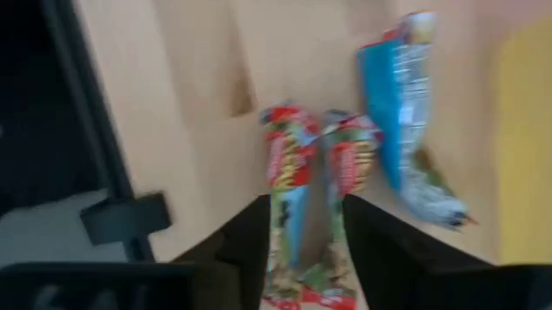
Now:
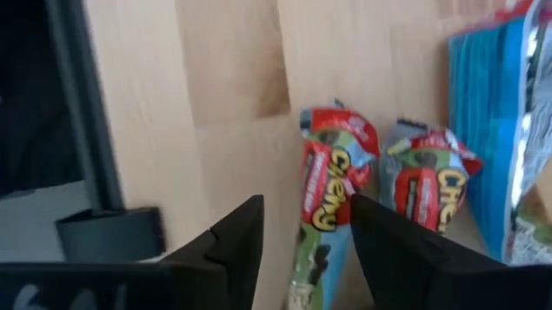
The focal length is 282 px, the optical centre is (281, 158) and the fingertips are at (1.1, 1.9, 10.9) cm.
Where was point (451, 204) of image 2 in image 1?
[367, 163]
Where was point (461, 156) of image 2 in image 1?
[371, 131]
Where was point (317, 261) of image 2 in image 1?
[283, 212]
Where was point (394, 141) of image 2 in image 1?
[327, 125]
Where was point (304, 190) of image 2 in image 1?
[269, 164]
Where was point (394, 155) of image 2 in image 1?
[328, 134]
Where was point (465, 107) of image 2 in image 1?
[371, 96]
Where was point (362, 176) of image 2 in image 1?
[310, 151]
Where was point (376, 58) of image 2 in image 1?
[314, 66]
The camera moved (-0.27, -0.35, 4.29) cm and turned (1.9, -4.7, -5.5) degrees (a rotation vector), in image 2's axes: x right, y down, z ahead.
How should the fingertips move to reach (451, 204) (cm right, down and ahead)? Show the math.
Match in image 1: (367, 163)
Lens distortion: small
Without the rotation = (367, 163) rotated by (-1.9, 4.7, 5.5) degrees = (392, 182)
Shift in x = 392 - 451 = -59 px
Pixels from centre = 392 - 281 = 111 px
Depth = (focal length * move right - pixels from centre * move ahead) / shift = (282 * (-0.27) - 111 * 4.29) / (-59) = (-76.14 - 476.19) / (-59) = -552.33 / (-59) = 9.4 cm
Right of the camera = (x - centre x) * depth / focal length = (451 - 281) * 9.4 / 282 = 5.7 cm
Down from the camera = (y - centre y) * depth / focal length = (204 - 158) * 9.4 / 282 = 1.5 cm
From the fingertips = (right, down, depth) - fingertips = (5.7, 1.5, 9.4) - (1.1, 1.9, 10.9) = (4.6, -0.4, -1.5) cm
Is that point where the fingertips would close? maybe
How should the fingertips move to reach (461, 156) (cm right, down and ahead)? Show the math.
Match in image 1: (371, 131)
Lens distortion: small
Without the rotation = (371, 131) rotated by (-1.9, 4.7, 5.5) degrees = (399, 150)
Shift in x = 399 - 461 = -62 px
Pixels from centre = 399 - 281 = 118 px
Depth = (focal length * move right - pixels from centre * move ahead) / shift = (282 * (-0.27) - 118 * 4.29) / (-62) = (-76.14 - 506.22) / (-62) = -582.36 / (-62) = 9.4 cm
Right of the camera = (x - centre x) * depth / focal length = (461 - 281) * 9.4 / 282 = 6.0 cm
Down from the camera = (y - centre y) * depth / focal length = (156 - 158) * 9.4 / 282 = -0.1 cm
From the fingertips = (right, down, depth) - fingertips = (6.0, -0.1, 9.4) - (1.1, 1.9, 10.9) = (4.9, -2.0, -1.5) cm
Is that point where the fingertips would close? no
